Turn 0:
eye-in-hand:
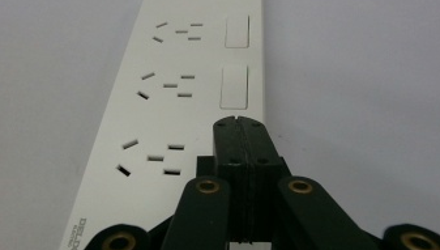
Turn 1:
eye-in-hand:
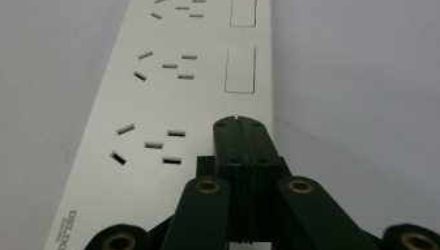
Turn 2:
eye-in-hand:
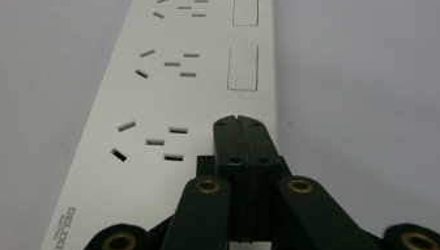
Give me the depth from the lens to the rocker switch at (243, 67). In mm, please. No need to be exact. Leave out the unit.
139
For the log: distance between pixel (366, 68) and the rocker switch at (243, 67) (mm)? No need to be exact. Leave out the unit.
80
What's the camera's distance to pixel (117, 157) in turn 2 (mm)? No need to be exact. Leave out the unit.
117
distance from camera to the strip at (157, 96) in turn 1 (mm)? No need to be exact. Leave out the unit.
134
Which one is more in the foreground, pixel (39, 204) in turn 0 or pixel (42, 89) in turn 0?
pixel (39, 204) in turn 0
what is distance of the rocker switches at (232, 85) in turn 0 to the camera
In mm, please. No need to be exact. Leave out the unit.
153
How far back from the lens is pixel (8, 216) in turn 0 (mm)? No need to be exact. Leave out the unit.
148
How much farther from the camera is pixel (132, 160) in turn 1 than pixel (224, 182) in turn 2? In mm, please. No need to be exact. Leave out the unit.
45
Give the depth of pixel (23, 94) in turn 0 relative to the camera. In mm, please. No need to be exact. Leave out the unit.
192
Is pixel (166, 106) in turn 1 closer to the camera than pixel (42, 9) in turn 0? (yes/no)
Yes
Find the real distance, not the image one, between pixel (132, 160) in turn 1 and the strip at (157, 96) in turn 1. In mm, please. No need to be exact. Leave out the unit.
33
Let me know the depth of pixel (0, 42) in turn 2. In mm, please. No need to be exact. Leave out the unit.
189
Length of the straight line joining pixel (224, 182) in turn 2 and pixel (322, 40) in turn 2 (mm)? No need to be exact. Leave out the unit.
142
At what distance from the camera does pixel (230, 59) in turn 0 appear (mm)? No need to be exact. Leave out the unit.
164
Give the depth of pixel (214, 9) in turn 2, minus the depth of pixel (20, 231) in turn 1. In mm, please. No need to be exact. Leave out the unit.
33
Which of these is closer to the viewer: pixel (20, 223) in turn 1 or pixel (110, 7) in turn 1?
pixel (20, 223) in turn 1
